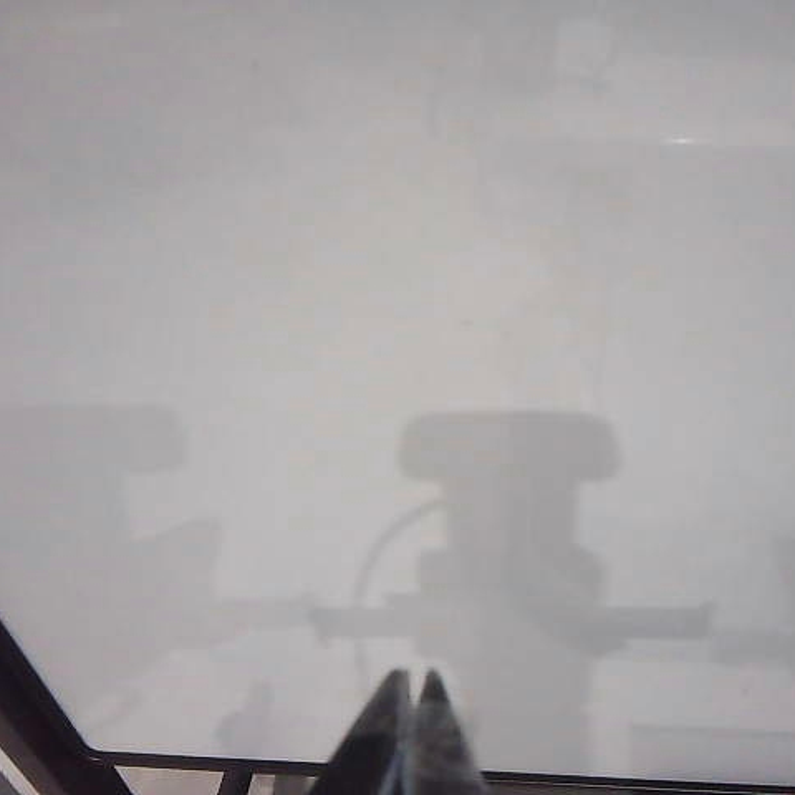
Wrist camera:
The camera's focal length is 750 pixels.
Tell me the along-axis distance from the gripper's tips to the whiteboard at column 474, row 332. [inches] Just the number.
Answer:
6.4
